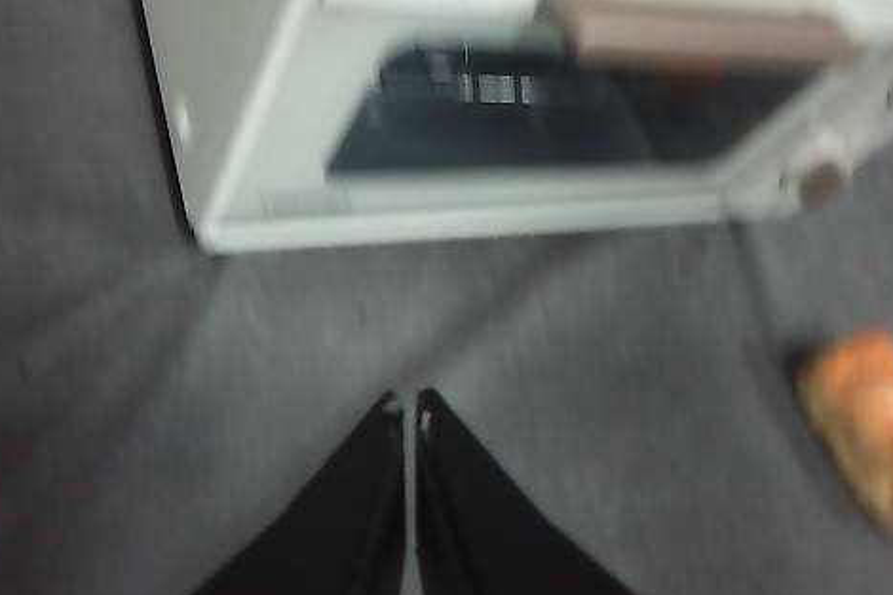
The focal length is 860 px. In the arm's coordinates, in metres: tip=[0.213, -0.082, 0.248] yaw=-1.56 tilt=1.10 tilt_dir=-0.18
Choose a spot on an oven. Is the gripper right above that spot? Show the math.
Oven: at (550, 2)
Going straight down, the gripper lands: below the image
Offset right in the image ~ 0.060 m
Offset up in the image ~ 0.172 m
Image right, in the arm's axes = (cos(yaw), sin(yaw)) = (cos(-1.56), sin(-1.56)) = (0.011, -1.000)
Image up, in the arm's axes = (-sin(yaw), cos(yaw)) = (1.000, 0.011)
Move = offset right * image right + offset up * image up = 0.060 * (0.011, -1.000) + 0.172 * (1.000, 0.011) = (0.173, -0.058) m
New position = tip + move = (0.213, -0.082) + (0.173, -0.058) = (0.386, -0.140) m
Length of the move = sqrt(0.173**2 + (-0.058)**2) = 0.182 m
Lined up (within 0.02 m)? 0.182 >= 0.02, so no
